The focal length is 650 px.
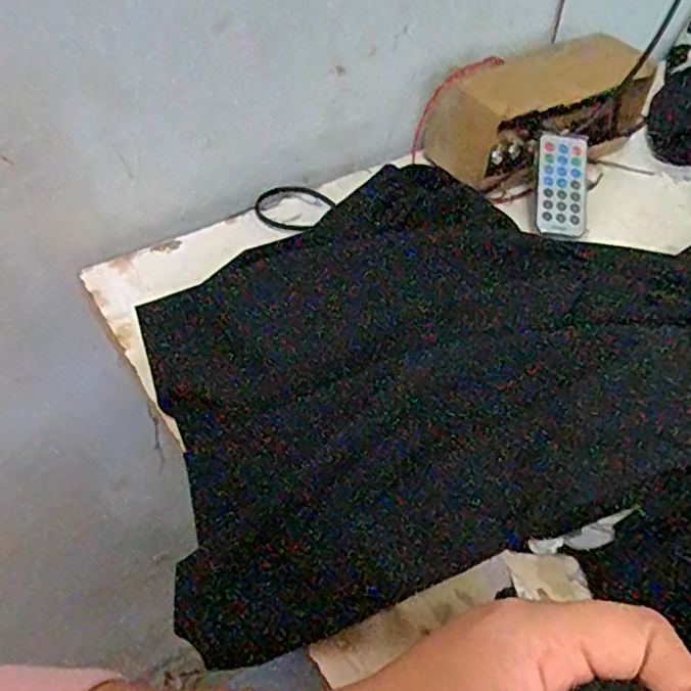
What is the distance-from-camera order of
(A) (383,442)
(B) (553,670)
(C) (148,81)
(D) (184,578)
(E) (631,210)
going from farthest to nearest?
(E) (631,210) > (C) (148,81) > (A) (383,442) > (D) (184,578) > (B) (553,670)

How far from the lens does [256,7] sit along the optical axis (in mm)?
424

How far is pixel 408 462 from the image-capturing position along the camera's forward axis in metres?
0.360

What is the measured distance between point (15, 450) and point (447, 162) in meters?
0.434

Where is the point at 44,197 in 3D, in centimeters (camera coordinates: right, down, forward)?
(-19.7, -9.6, 42.7)

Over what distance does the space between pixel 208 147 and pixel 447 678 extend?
1.280 ft

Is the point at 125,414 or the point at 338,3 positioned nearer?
the point at 338,3

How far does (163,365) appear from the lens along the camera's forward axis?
0.376m

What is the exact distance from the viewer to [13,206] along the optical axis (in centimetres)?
42.0

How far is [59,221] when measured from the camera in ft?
1.456

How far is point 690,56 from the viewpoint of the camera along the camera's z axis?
0.676 meters

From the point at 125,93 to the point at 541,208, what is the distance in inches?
12.19

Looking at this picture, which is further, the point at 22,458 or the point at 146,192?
the point at 22,458

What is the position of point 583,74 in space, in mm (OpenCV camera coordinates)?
(192, -219, 527)

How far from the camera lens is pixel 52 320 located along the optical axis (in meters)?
0.488

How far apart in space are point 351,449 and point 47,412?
0.313 meters

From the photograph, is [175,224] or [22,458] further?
[22,458]

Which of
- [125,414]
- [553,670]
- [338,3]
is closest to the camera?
[553,670]

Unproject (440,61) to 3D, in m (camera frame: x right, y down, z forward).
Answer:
(0.077, -0.232, 0.535)

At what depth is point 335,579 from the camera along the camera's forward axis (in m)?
0.332

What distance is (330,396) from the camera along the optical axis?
0.375m

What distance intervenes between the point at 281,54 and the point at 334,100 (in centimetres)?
5.8

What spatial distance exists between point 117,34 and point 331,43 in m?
0.159
